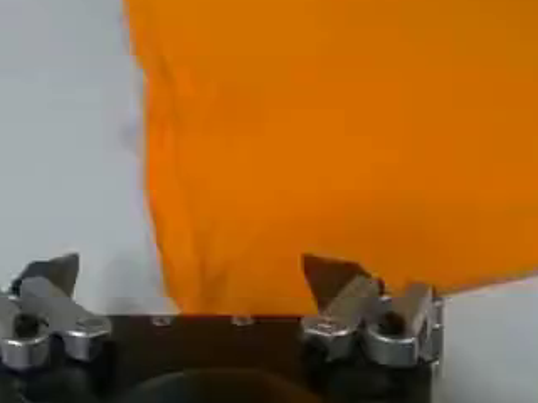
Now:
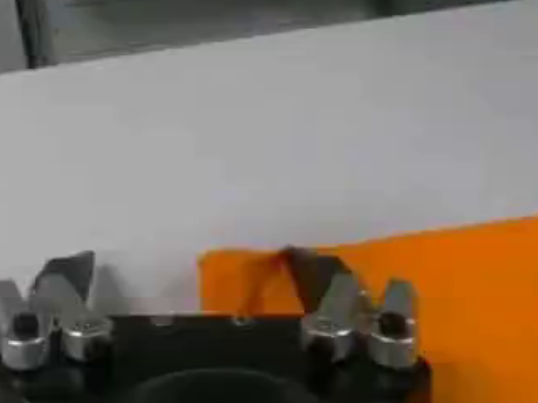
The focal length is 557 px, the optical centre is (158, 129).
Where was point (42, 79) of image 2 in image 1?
out of view
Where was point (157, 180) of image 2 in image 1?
[124, 17]
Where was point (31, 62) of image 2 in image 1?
out of view
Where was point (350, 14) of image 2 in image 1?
out of view
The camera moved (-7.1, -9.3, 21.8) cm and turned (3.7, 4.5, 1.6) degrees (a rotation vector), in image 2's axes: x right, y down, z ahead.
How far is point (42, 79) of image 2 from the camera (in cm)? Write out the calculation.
Same point in image 1: out of view, so can't triangulate
Depth ≈ 39.0 cm
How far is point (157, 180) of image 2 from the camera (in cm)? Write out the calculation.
Same point in image 1: (124, 17)
Lens distortion: small
Without the rotation = (124, 17) rotated by (-3.7, -4.5, -1.6) degrees = (78, 55)
Parallax in y = 55 - 180 = -125 px
Pixels from centre = 55 - 129 = -74 px
Depth = (focal length × move down - pixels from centre × move ahead) / parallax = (557 × (-9.3) - (-74) × 21.8) / (-125) = (-5180.1 - (-1613.2)) / (-125) = -3566.9 / (-125) = 28.5 cm
